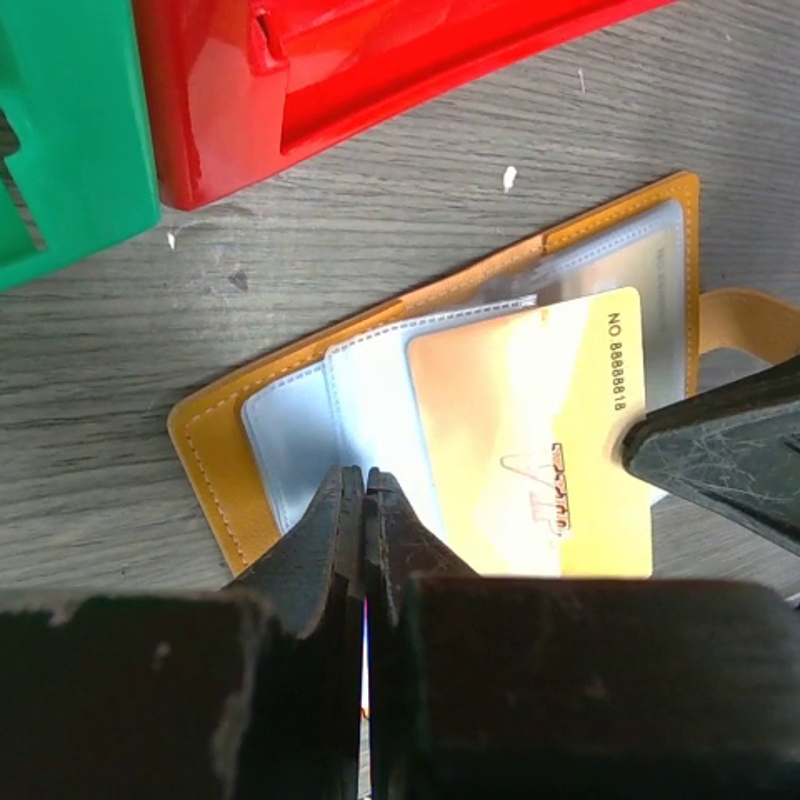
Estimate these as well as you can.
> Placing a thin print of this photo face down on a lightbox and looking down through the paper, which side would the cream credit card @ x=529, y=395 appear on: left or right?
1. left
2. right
1. left
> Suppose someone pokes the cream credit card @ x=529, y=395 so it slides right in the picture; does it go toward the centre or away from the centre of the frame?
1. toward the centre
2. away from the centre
2. away from the centre
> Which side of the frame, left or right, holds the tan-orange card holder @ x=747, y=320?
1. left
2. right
2. right
